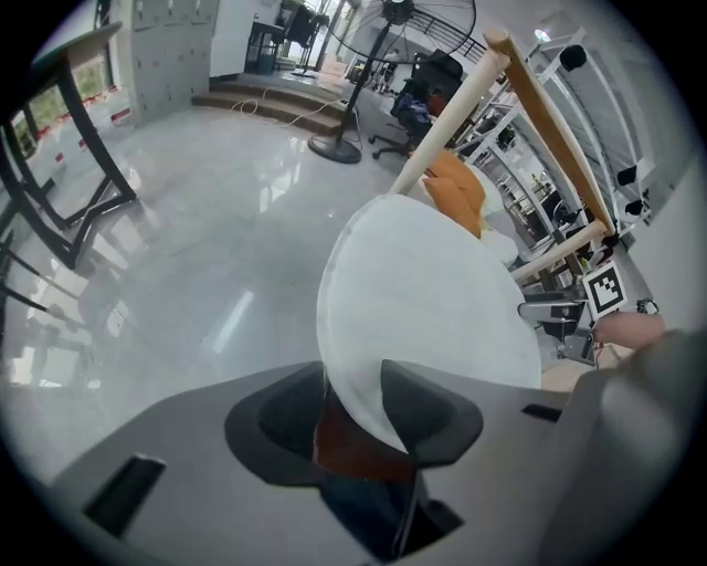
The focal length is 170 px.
### What distance is the spot at <281, 223> from the camera at in millimetres?
656 millimeters.

### which is nearer, the spot at <356, 157> or the spot at <270, 366>
The spot at <270, 366>.

### How much distance separates the camera from the cushion seen at <454, 194> in millimetres?
695 millimeters.

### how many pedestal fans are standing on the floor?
One

### Tell me how far into the scene the spot at <244, 237> sits, measured from the camera. [millimetres]
573 millimeters.

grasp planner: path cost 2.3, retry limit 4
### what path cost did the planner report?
2.3

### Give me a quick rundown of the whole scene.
Wide fisheye view of a bright indoor workspace with a shiny pale floor. A big round white object sits right in front of the gripper, with a wooden frame and orange cushions behind it. Further back there's a black fan, an office chair and a couple of steps.

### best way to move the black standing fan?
Hold it by the pole, keep it upright and watch for any cord.

